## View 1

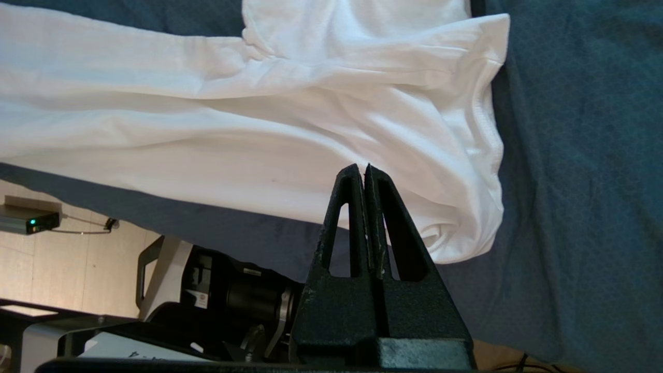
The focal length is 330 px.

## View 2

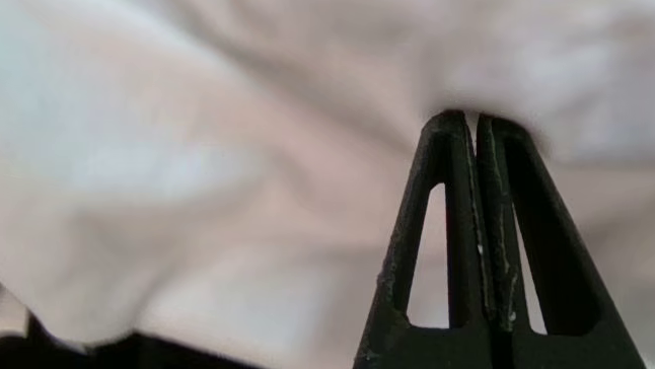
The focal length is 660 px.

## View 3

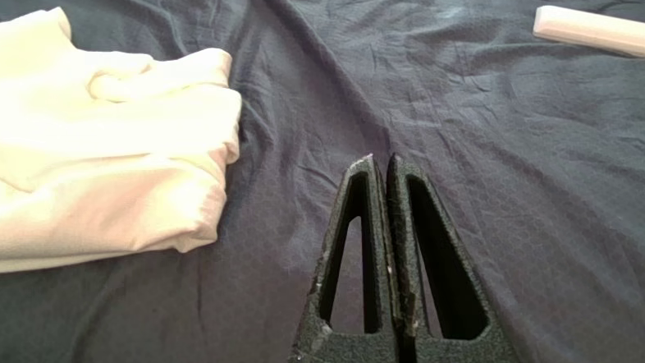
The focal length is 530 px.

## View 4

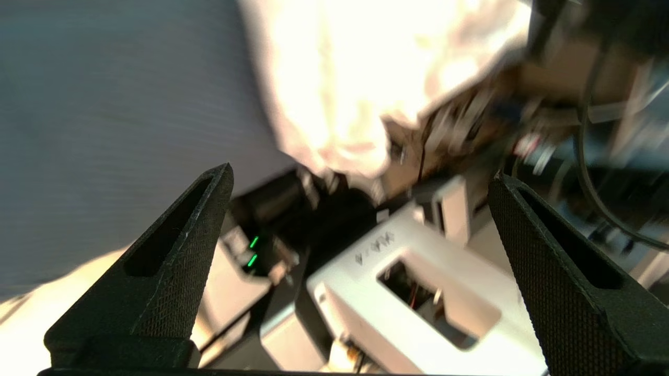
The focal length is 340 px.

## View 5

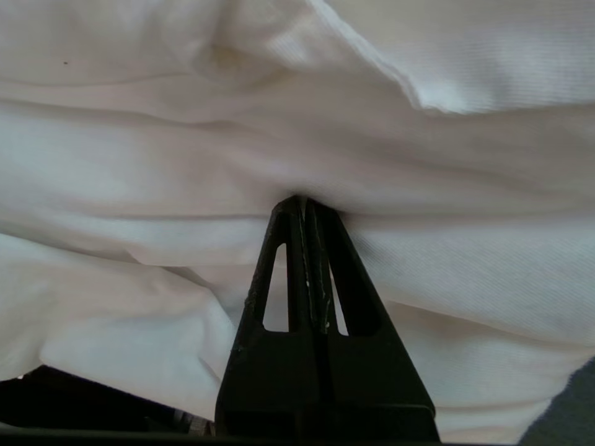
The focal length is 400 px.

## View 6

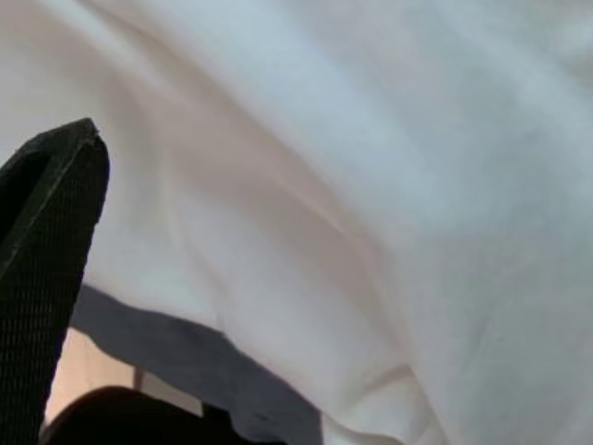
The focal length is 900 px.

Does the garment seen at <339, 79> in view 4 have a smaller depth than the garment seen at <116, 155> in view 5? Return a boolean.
false

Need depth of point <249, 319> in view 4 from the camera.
0.417 metres

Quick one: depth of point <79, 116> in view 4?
0.213 metres

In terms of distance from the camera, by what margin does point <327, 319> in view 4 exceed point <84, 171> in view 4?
0.225 metres

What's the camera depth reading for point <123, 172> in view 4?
0.244 metres

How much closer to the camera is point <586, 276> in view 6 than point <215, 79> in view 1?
0.186 metres

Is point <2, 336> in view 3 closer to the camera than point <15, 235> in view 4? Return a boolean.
false

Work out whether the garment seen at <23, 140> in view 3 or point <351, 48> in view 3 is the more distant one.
point <351, 48> in view 3

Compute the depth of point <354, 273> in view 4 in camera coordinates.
0.420 metres

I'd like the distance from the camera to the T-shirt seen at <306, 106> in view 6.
0.159 metres

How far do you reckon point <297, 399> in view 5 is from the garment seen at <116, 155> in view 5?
0.097 metres

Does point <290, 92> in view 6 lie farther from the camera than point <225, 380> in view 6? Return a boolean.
false

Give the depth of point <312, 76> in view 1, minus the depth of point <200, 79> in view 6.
0.107 metres

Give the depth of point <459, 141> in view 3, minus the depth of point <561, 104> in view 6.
0.280 metres

